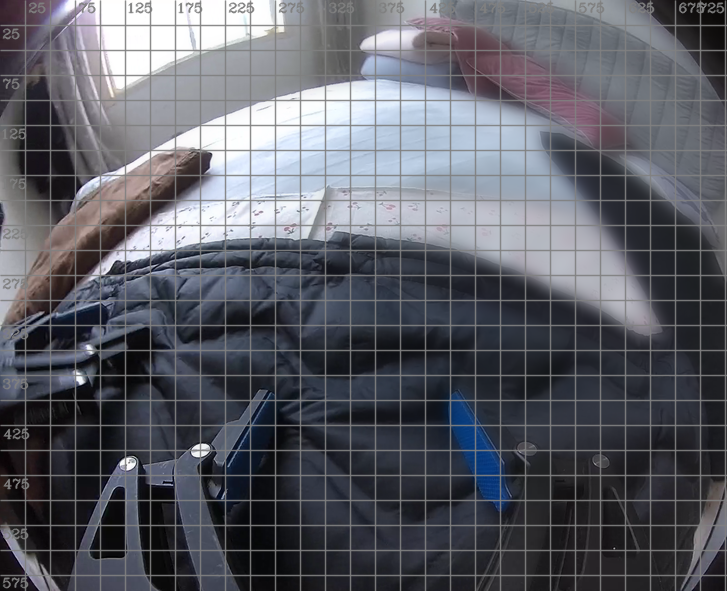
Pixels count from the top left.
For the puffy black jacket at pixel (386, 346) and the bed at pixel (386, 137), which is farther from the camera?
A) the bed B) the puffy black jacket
A

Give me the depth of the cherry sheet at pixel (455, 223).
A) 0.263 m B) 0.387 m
A

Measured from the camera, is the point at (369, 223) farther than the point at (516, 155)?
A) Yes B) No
B

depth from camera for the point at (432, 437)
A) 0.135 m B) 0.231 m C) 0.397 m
A

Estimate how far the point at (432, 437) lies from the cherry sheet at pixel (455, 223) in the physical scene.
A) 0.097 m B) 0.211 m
B

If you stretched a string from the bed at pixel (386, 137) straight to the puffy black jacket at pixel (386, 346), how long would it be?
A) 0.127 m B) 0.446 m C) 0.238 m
B

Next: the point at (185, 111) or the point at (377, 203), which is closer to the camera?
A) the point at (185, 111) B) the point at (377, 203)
B

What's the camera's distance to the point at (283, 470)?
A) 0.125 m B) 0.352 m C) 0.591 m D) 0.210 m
A

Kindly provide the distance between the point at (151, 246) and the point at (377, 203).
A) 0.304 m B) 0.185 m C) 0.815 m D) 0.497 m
A

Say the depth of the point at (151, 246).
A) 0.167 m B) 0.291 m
B

